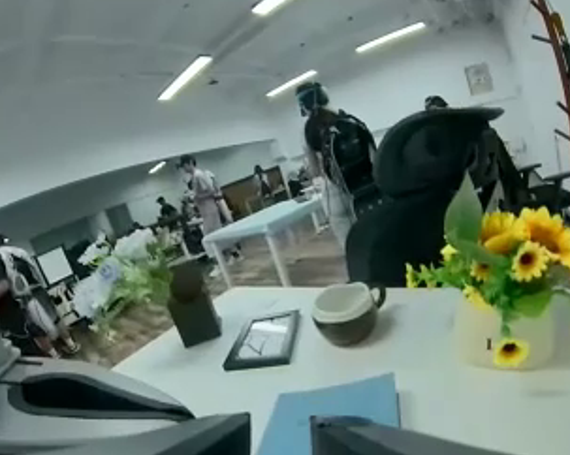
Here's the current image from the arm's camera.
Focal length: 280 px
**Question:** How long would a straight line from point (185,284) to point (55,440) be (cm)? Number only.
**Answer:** 47.0

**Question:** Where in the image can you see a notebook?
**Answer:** (343,403)

